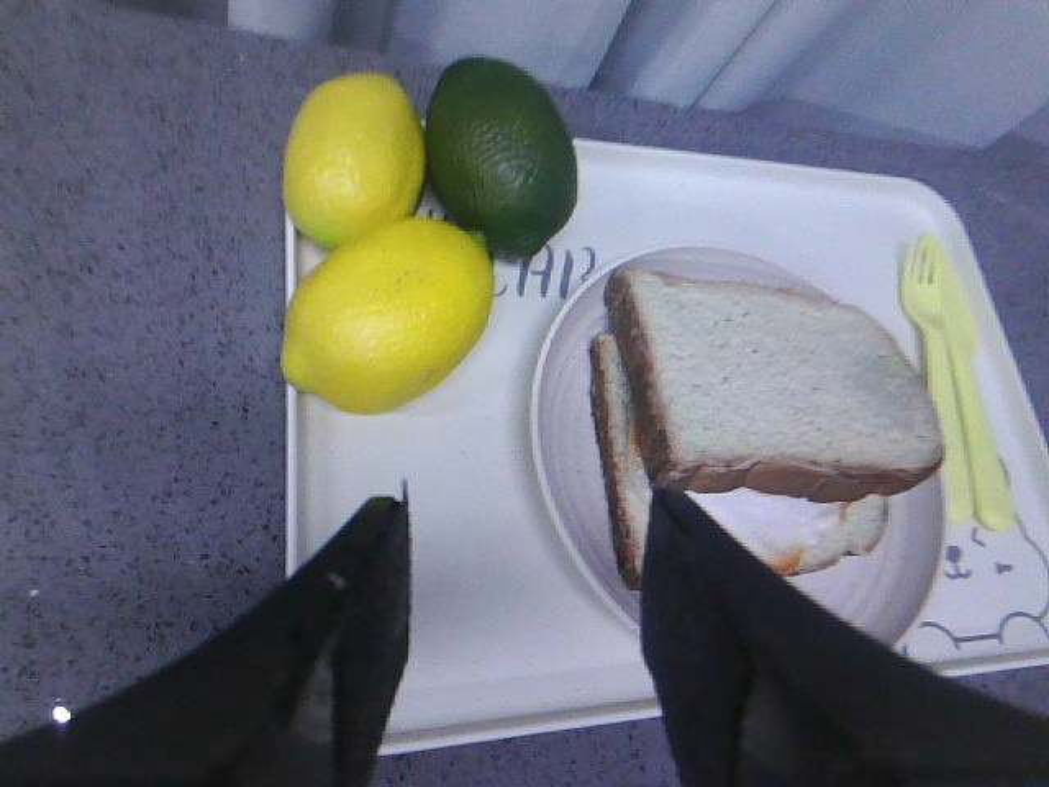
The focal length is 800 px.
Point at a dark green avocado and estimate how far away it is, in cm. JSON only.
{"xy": [500, 156], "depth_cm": 32.6}
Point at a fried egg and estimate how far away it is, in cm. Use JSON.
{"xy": [812, 528], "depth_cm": 34.9}
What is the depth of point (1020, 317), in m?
0.492
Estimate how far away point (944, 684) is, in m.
0.070
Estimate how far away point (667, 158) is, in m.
0.434
